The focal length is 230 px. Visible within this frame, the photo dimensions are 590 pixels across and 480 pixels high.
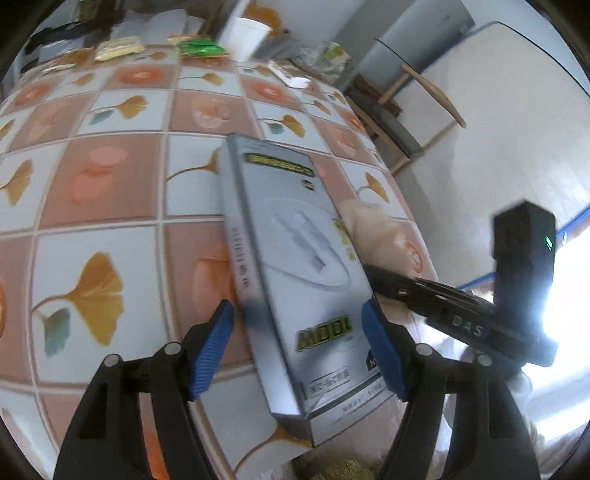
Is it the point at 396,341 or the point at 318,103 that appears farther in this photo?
the point at 318,103

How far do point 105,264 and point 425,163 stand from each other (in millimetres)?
1538

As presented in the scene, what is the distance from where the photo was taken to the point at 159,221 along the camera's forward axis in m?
0.125

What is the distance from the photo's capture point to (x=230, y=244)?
0.133 meters

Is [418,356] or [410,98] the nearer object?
[418,356]

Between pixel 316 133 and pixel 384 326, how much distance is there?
268mm

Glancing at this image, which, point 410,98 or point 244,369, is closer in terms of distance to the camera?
point 244,369

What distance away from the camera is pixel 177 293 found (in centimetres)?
11.3

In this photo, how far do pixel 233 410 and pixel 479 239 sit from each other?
1330mm

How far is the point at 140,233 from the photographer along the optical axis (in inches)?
4.56

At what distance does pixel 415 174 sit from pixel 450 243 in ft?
1.623

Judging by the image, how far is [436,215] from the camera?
3.758ft

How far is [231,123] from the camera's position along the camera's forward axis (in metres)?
0.206

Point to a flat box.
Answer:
[295, 266]

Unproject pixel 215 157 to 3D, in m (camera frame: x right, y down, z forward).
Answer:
(-0.066, -0.077, 0.172)

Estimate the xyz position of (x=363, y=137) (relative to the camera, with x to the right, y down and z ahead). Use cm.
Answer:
(12.3, -20.0, 36.1)

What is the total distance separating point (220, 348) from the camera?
88 millimetres

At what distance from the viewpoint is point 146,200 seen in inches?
4.98
